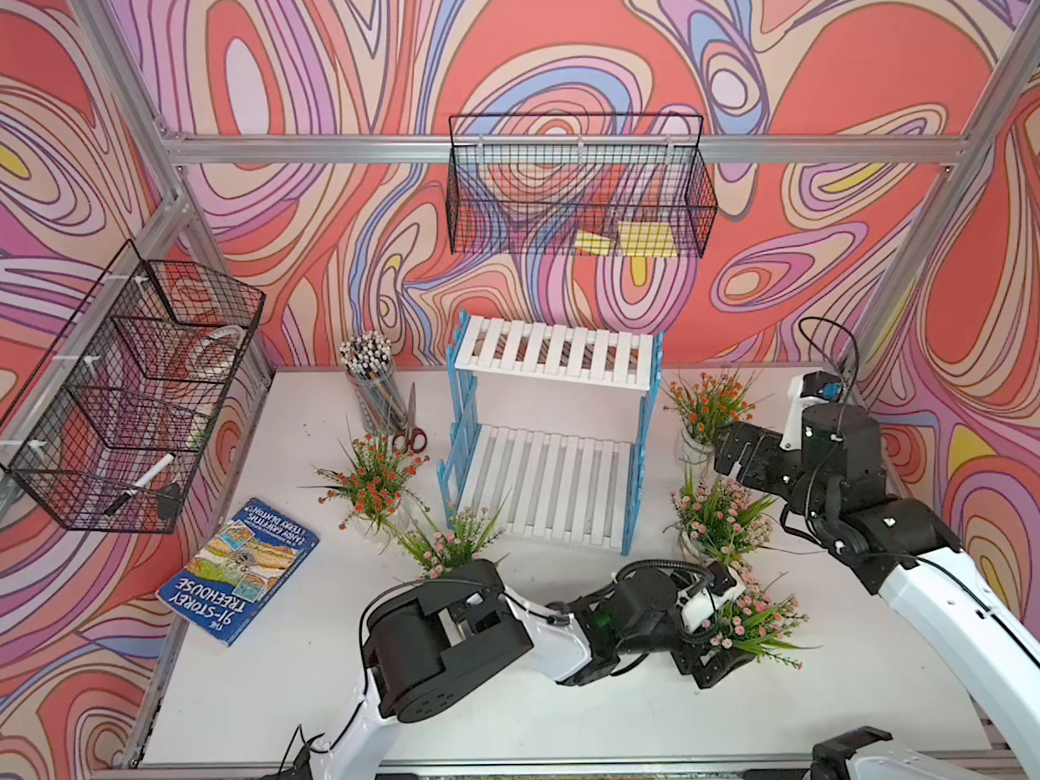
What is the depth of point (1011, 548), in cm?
85.3
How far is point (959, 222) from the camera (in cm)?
96.9
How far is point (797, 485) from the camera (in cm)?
63.3
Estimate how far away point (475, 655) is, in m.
0.508
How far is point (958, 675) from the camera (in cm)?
48.1
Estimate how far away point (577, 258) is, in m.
1.096
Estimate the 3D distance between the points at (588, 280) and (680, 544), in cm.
50.8
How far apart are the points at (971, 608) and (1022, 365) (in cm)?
53.9
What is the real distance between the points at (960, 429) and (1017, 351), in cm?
15.3
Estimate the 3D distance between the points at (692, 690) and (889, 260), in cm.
82.0
